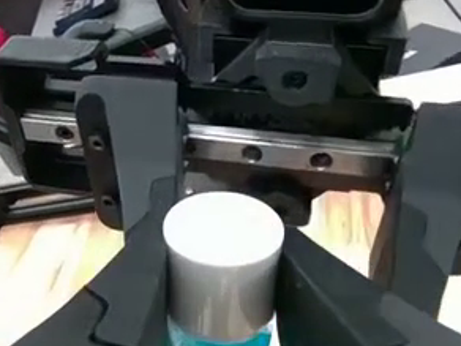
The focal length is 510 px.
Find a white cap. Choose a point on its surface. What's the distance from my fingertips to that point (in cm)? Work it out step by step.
Where the fingertips would meet: at (221, 247), depth ≈ 10.9 cm
White cap: at (221, 226), depth ≈ 9.5 cm
Ahead = object depth − fingertip depth = 9.5 − 10.9 = -1.4 cm
Right of the fingertips ≈ -0.1 cm
Down from the fingertips ≈ -0.6 cm
Straight-line distance = √(ahead² + right² + down²) = √((-1.4)² + (-0.1)² + (-0.6)²) = 1.5 cm
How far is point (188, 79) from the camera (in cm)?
15.5
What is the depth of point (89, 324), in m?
0.065
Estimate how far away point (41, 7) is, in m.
1.415
